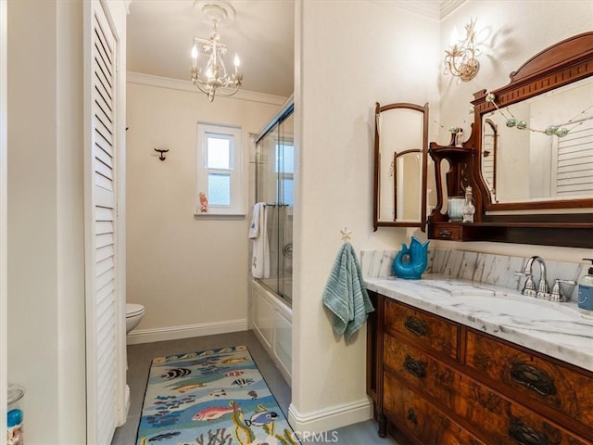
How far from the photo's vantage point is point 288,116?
7.86 ft

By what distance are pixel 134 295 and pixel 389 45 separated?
3018 mm

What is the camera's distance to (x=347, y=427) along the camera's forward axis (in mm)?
1761

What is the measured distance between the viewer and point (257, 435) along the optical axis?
168cm

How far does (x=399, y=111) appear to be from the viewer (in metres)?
1.80

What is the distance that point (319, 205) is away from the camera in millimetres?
1694

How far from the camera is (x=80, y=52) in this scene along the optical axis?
1195 mm

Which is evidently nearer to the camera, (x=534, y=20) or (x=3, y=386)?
(x=3, y=386)

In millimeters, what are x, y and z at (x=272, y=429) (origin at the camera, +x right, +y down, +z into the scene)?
(-136, 1189, 1723)

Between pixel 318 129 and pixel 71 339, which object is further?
pixel 318 129

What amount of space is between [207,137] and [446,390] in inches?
118

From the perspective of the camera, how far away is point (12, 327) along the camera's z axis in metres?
1.09

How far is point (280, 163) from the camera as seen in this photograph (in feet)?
8.68

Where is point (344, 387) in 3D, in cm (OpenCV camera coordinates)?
(28, 98, 179)

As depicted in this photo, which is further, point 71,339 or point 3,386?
point 71,339

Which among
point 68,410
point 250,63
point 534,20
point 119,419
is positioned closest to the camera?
point 68,410

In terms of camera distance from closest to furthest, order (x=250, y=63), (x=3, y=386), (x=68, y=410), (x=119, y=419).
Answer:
(x=3, y=386)
(x=68, y=410)
(x=119, y=419)
(x=250, y=63)

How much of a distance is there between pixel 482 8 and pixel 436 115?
1.98ft

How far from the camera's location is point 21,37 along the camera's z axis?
1083 mm

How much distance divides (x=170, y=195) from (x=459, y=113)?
8.53ft

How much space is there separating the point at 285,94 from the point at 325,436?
3.14 metres

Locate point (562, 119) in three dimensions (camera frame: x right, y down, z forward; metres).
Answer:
(1.19, -0.46, 1.34)

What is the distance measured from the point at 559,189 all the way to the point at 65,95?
6.91 feet
